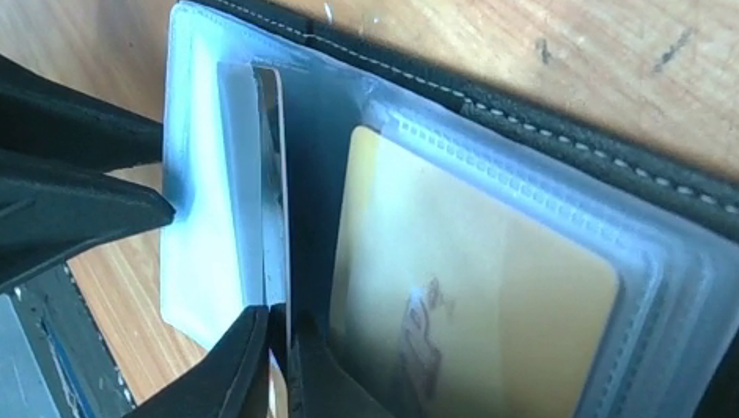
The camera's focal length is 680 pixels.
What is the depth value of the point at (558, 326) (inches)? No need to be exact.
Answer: roughly 4 in
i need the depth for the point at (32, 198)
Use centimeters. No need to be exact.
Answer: roughly 17 cm
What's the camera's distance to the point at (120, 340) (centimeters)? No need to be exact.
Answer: roughly 28 cm
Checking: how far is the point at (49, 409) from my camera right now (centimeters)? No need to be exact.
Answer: roughly 41 cm
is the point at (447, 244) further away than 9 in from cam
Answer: no
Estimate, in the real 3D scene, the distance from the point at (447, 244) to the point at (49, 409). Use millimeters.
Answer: roughly 385 mm
